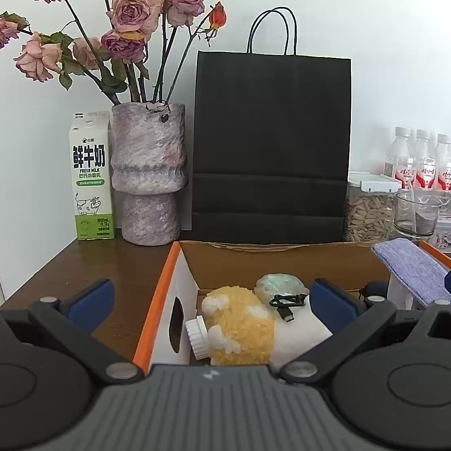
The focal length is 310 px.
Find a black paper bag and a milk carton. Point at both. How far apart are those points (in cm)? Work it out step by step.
Black paper bag: at (273, 144), depth ≈ 47.4 cm
Milk carton: at (92, 181), depth ≈ 51.8 cm
Gap in the image plane ≈ 31.5 cm
Depth gap = 51.8 − 47.4 = 4.4 cm
Straight-line distance = √(gap in the image plane² + depth gap²) = √(31.5² + 4.4²) = 31.8 cm
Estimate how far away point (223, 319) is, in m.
0.24
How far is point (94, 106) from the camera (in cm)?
57.9
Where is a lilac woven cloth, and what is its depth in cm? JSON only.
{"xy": [424, 280], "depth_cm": 21.1}
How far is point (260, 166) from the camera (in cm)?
48.3
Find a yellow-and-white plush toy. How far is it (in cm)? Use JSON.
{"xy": [244, 325], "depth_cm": 22.5}
